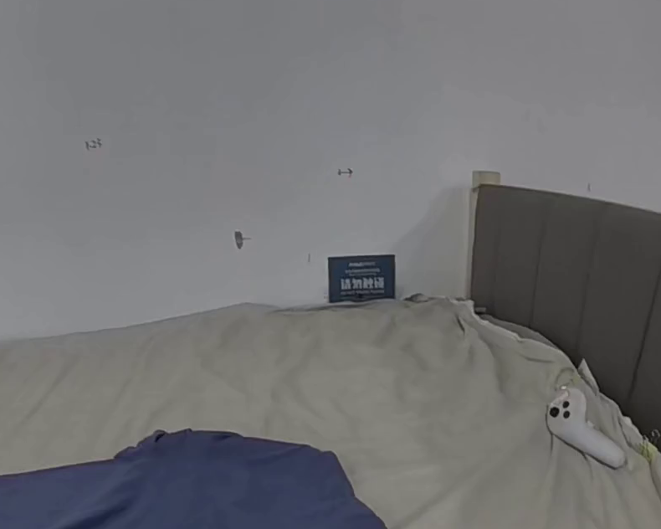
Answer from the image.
<question>Can you estimate how far the spot at (448, 429) is from the spot at (586, 192)?
Options: 432 millimetres | 1072 millimetres | 680 millimetres</question>
<answer>1072 millimetres</answer>
<question>In three-dimensional space, how far apart are the spot at (504, 286) and the spot at (167, 312)?
Options: 1935 millimetres | 1263 millimetres | 538 millimetres | 825 millimetres</question>
<answer>825 millimetres</answer>
<question>Determine whether the spot at (564, 361) or the spot at (586, 192) is closer to the camera.
Options: the spot at (564, 361) | the spot at (586, 192)</question>
<answer>the spot at (564, 361)</answer>
<question>Estimate how far from the lens the spot at (448, 429) is.
Options: 415 millimetres | 295 millimetres | 584 millimetres</question>
<answer>584 millimetres</answer>
